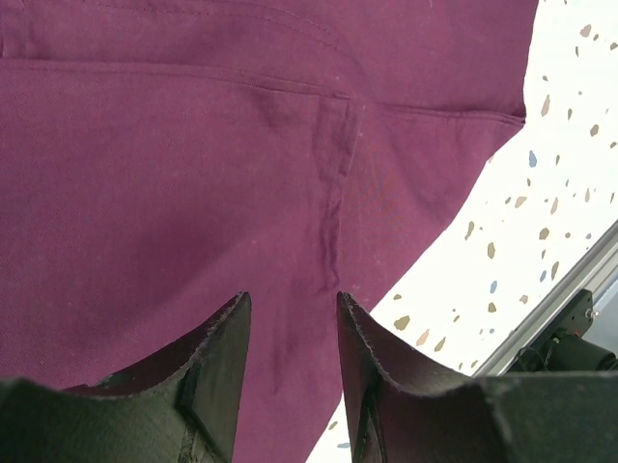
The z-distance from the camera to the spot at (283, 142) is 19 cm.
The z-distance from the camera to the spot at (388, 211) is 23 cm.
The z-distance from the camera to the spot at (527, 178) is 39 cm.
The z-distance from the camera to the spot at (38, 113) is 14 cm.
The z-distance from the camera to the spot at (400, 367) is 8 cm.
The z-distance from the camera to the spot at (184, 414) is 7 cm.
